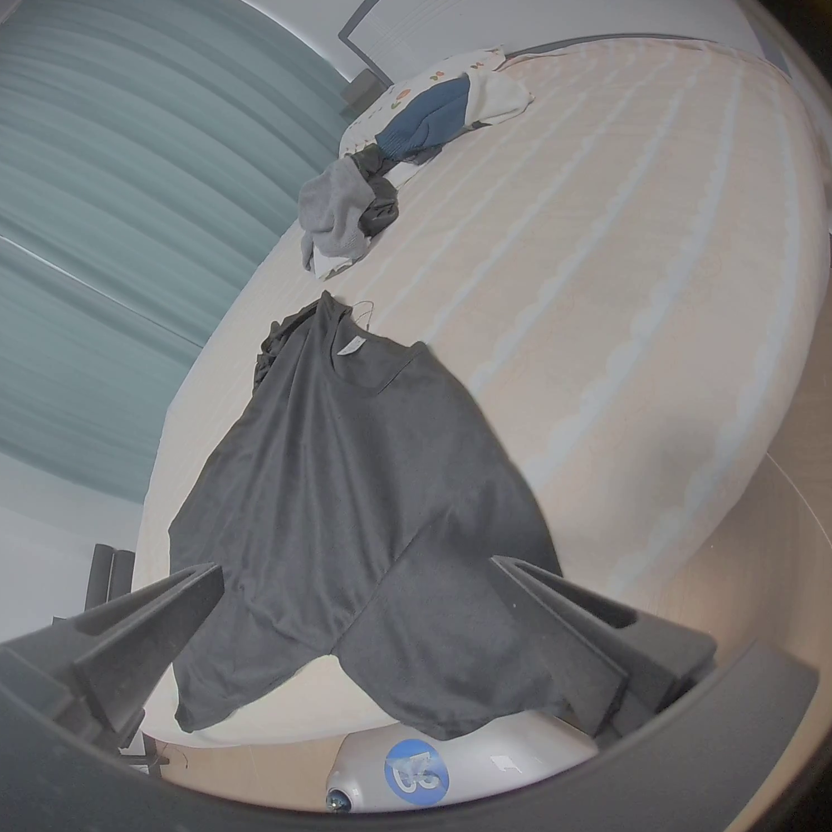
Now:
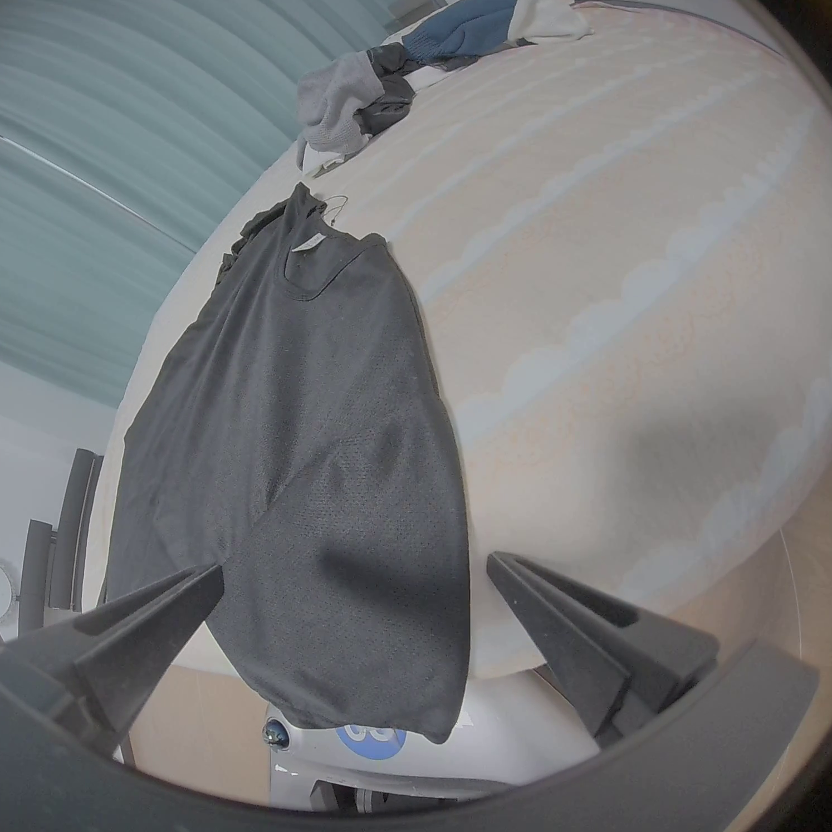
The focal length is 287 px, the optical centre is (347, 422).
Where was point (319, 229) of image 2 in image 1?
[356, 332]
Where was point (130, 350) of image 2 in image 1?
[141, 443]
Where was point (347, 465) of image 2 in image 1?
[456, 519]
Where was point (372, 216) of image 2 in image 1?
[404, 321]
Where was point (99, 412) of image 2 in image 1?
[118, 508]
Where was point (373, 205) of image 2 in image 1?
[403, 310]
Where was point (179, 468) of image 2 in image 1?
[266, 553]
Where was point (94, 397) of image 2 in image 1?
[111, 492]
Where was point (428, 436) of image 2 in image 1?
[510, 487]
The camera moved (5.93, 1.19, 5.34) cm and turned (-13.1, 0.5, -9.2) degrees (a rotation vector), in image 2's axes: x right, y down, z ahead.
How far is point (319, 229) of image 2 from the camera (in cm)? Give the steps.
Same point in image 1: (356, 332)
Lens distortion: too large to triangulate
Estimated depth ≈ 24.5 cm
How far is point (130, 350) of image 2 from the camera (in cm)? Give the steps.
Same point in image 1: (141, 443)
Lens distortion: too large to triangulate
Estimated depth ≈ 177.3 cm
